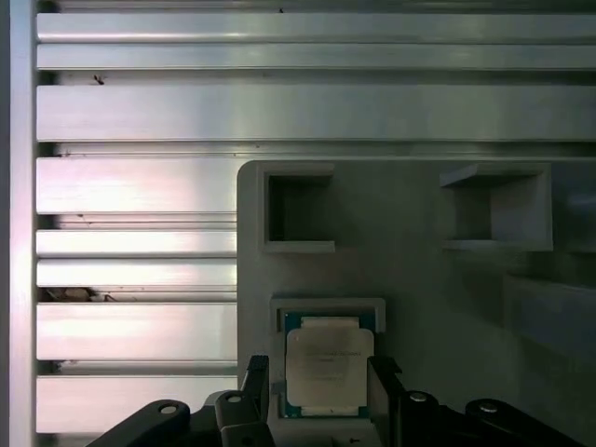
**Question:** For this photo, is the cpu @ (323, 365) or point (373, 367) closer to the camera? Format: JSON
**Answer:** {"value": "point (373, 367)"}

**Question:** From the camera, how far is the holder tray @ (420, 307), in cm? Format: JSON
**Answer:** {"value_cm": 19.4}

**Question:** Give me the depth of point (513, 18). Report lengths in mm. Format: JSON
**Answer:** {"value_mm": 202}

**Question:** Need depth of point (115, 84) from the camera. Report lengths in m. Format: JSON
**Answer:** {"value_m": 0.203}

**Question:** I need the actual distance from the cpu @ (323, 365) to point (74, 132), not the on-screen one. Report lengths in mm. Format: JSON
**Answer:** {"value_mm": 181}

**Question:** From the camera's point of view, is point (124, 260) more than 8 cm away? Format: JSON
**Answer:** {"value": true}

